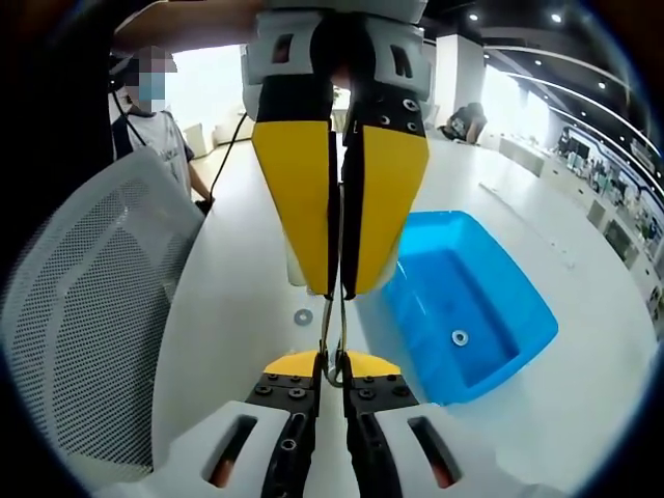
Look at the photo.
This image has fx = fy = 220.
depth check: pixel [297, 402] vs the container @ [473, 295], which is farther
That would be the container @ [473, 295].

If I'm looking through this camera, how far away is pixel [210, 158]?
2.952 metres from the camera.

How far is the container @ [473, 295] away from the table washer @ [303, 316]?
roughly 0.167 metres

